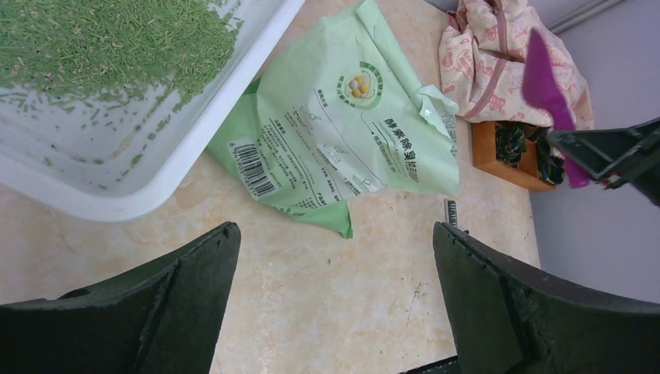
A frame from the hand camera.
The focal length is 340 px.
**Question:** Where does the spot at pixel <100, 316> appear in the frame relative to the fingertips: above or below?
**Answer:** Below

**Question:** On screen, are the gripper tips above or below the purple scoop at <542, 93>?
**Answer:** Below

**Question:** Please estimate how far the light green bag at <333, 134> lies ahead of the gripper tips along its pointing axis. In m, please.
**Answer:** Approximately 0.168 metres

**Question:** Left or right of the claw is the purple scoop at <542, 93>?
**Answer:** Right

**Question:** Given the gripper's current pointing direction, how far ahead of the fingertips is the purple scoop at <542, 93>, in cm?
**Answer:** Approximately 29.9 centimetres

